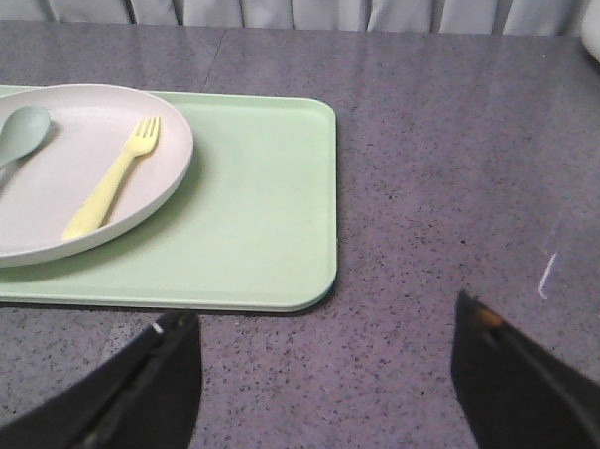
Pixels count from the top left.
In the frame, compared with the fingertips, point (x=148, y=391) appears lower.
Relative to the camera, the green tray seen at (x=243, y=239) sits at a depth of 354 millimeters.
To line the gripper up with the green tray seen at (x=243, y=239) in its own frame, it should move 56 millimeters left and 74 millimeters down.
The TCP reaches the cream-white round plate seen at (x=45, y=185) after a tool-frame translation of 219 millimeters left, 50 millimeters down and 274 millimeters forward.
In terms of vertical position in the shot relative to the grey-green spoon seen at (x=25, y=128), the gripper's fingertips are further down.
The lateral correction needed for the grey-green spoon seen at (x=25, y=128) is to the left.
